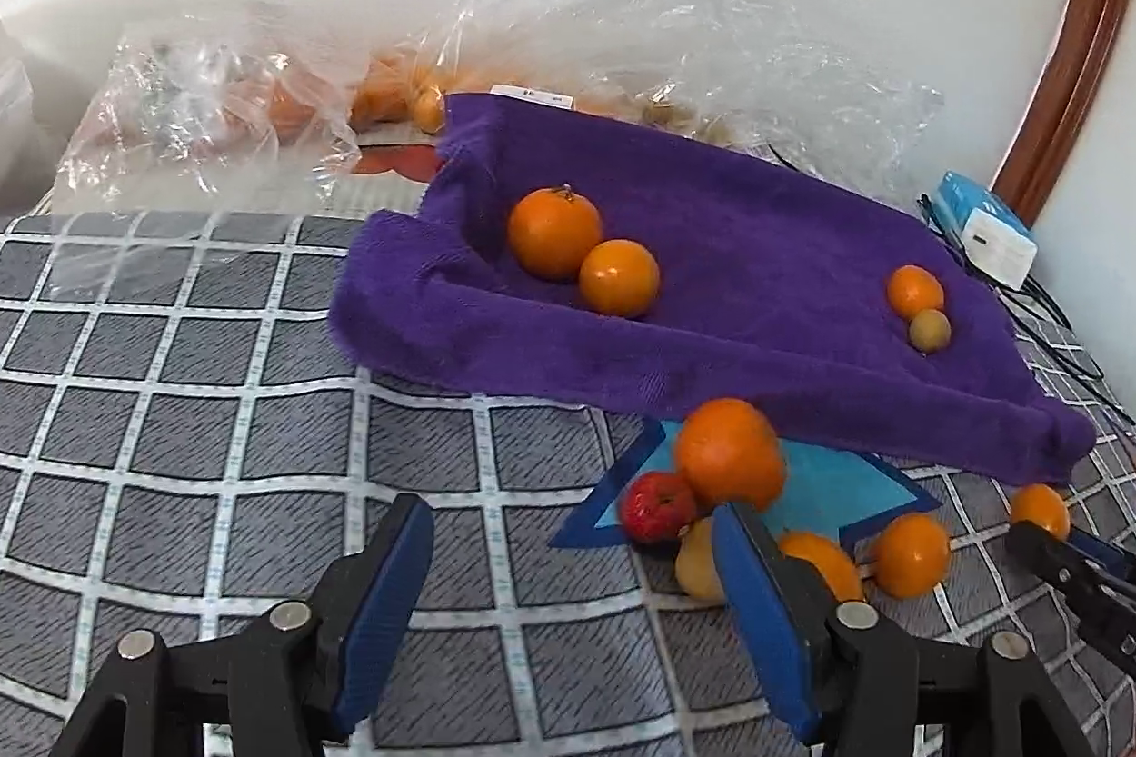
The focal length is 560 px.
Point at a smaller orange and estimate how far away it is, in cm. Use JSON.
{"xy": [619, 283], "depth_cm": 22.2}
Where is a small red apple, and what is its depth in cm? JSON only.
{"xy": [660, 503], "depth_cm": 16.2}
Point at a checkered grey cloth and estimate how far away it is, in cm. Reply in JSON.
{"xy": [164, 454], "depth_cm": 14.5}
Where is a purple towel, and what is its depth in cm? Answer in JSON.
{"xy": [771, 311], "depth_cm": 27.2}
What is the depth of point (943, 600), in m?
0.171
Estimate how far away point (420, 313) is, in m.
0.178
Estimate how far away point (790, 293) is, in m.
0.289
